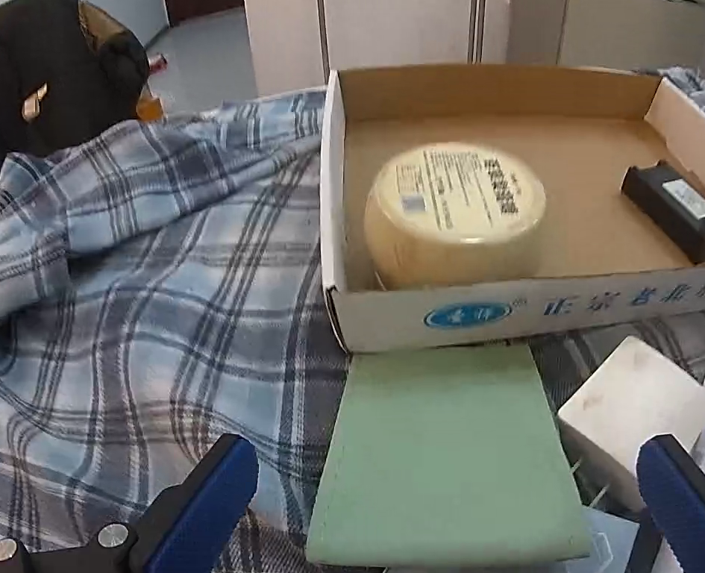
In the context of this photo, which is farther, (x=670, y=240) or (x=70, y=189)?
(x=70, y=189)

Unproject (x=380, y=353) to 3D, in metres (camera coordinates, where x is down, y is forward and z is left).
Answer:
(0.026, 0.177, -0.011)

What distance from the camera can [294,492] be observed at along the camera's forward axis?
13.8cm

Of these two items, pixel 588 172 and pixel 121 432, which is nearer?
pixel 121 432

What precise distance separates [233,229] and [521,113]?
8.09 inches

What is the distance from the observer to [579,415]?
13.0 centimetres

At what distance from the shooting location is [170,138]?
0.908ft

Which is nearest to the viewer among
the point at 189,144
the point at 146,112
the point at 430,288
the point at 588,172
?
the point at 430,288

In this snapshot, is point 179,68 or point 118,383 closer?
point 118,383

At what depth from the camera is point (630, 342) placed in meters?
0.146

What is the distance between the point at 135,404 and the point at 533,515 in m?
0.147

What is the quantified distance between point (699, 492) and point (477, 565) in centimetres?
5.6

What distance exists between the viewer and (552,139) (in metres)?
0.270

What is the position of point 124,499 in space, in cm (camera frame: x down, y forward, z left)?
(7.7, 14.6, 9.1)

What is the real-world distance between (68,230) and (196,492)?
0.659ft

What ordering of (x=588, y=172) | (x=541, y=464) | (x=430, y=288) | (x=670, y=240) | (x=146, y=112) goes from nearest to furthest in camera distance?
(x=541, y=464) → (x=430, y=288) → (x=670, y=240) → (x=588, y=172) → (x=146, y=112)

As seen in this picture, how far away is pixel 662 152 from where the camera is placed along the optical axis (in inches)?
10.24

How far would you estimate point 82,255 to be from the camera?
22.8cm

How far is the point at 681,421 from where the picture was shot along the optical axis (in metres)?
0.121

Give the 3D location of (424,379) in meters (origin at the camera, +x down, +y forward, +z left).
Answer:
(0.033, 0.159, -0.025)

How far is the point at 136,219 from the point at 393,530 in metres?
0.219

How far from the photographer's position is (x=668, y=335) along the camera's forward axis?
165 millimetres

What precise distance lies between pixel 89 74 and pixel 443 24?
3.913 ft
